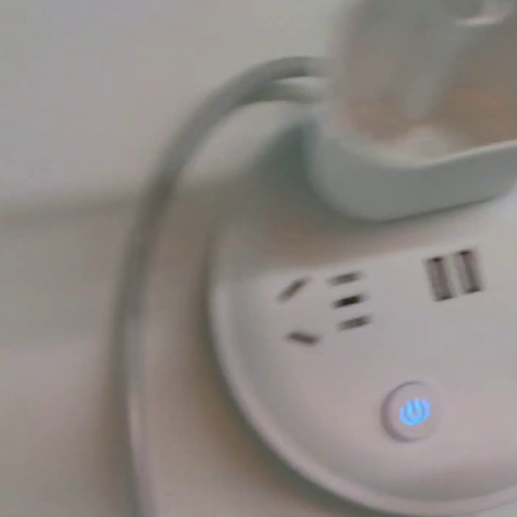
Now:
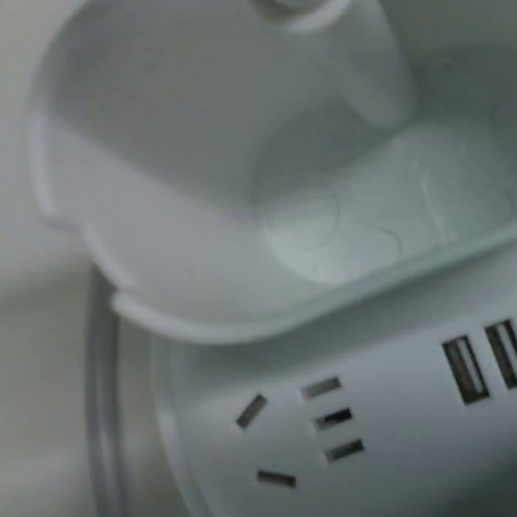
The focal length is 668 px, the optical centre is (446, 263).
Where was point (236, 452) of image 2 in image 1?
[276, 318]
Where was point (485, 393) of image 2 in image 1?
[450, 295]
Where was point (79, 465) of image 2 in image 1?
[94, 354]
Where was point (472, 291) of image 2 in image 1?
[449, 228]
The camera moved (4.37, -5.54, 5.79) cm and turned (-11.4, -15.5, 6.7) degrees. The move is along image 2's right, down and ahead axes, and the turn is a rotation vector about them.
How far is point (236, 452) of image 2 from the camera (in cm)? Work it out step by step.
Same point in image 1: (276, 318)
Lens distortion: small
Corrected for the turn = (276, 318) rotated by (11.4, 15.5, -6.7) degrees = (460, 193)
Disparity in y = 193 − 452 = -259 px
Pixels from centre = 193 − 263 = -70 px
Depth = (focal length × move down − pixels from centre × move ahead) ÷ disparity = (668 × (-5.54) − (-70) × 5.79) ÷ (-259) = (-3700.72 − (-405.3)) ÷ (-259) = -3295.42 ÷ (-259) = 12.7 cm
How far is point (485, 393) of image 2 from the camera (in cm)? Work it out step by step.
Same point in image 1: (450, 295)
Lens distortion: small
Corrected for the turn = (450, 295) rotated by (11.4, 15.5, -6.7) degrees = (633, 148)
Disparity in y = 148 − 393 = -245 px
Pixels from centre = 148 − 263 = -115 px
Depth = (focal length × move down − pixels from centre × move ahead) ÷ disparity = (668 × (-5.54) − (-115) × 5.79) ÷ (-245) = (-3700.72 − (-665.85)) ÷ (-245) = -3034.87 ÷ (-245) = 12.4 cm
